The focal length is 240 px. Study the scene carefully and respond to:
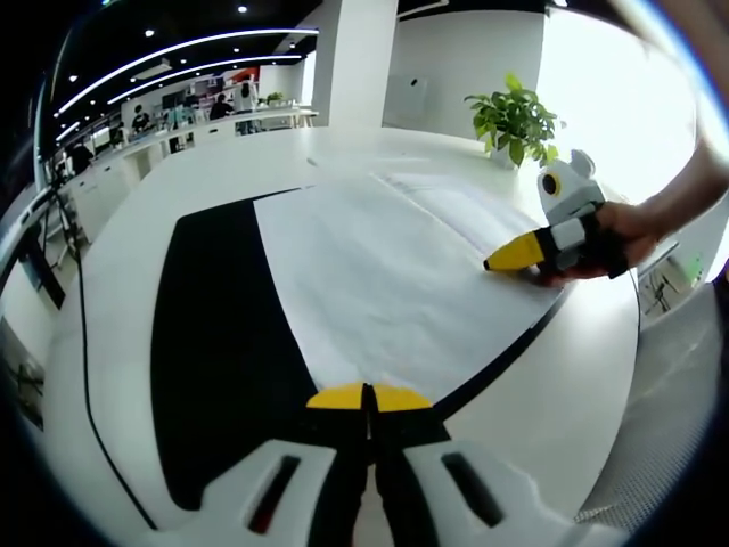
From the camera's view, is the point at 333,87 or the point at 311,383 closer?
the point at 311,383

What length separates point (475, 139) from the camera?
2215 mm

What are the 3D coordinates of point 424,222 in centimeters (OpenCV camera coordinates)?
(6.2, -5.6, 25.5)

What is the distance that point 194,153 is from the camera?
569 mm

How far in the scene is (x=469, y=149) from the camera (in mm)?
879

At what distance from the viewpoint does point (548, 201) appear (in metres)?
0.202

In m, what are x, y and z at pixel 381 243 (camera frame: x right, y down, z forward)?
(0.013, -0.029, 0.223)

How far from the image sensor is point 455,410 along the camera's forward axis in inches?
4.50

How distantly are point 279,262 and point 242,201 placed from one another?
157 millimetres

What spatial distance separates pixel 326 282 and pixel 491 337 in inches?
5.08

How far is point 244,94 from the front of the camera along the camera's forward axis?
2889 mm

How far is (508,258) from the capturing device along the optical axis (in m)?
0.168

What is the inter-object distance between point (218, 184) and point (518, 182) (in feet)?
2.410

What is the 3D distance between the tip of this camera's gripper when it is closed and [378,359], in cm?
2.2

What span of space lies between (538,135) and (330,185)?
0.700 meters

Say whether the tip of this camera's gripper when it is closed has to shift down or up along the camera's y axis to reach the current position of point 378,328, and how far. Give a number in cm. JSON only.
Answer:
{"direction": "up", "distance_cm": 2.3}

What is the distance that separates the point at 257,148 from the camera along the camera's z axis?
53.4 centimetres

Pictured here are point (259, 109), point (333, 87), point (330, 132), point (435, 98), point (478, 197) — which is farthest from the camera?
point (259, 109)

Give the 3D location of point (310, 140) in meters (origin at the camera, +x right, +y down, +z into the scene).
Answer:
(-0.168, -0.392, 0.618)

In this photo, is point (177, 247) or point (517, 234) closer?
point (177, 247)

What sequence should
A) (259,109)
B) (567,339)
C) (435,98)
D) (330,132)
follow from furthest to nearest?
1. (259,109)
2. (435,98)
3. (330,132)
4. (567,339)

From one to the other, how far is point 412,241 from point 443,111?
3057 millimetres

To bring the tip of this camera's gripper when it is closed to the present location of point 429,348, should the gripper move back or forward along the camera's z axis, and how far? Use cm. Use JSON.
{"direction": "forward", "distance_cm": 2.7}

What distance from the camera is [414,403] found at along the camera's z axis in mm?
86

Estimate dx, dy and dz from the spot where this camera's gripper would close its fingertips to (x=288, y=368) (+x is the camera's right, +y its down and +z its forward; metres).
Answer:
(-0.049, -0.004, 0.011)

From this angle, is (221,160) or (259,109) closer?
(221,160)

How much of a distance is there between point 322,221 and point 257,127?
169.45 inches
